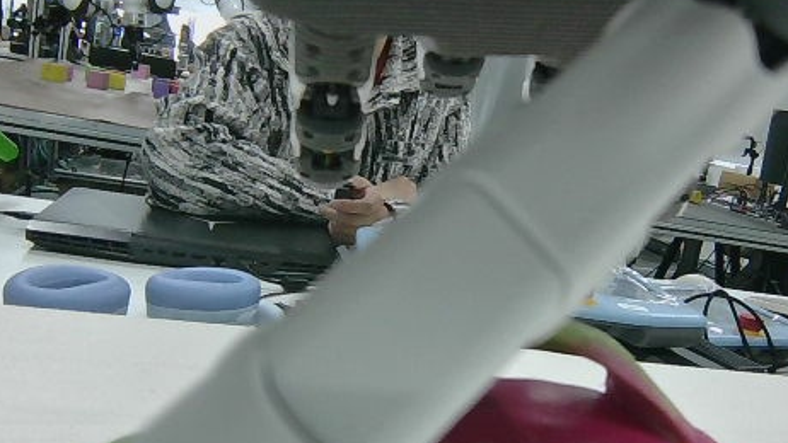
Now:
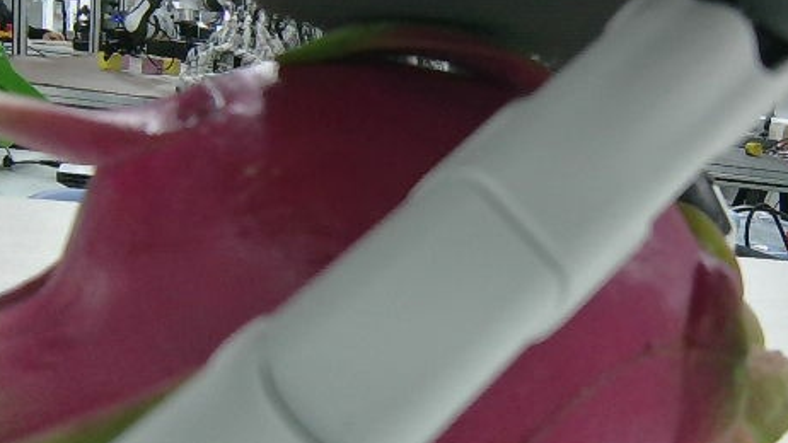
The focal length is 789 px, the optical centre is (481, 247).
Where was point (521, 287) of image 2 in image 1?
moved
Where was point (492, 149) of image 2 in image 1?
moved
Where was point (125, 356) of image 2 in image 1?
out of view
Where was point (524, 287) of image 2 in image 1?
moved
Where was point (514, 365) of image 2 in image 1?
out of view
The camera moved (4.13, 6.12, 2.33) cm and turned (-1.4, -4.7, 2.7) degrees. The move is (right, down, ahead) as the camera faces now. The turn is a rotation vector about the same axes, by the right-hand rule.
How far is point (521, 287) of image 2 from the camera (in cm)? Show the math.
Same point in image 1: it moved, so can't triangulate
Depth ≈ 6.4 cm
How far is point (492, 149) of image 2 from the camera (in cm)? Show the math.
Same point in image 1: it moved, so can't triangulate
Depth ≈ 6.7 cm
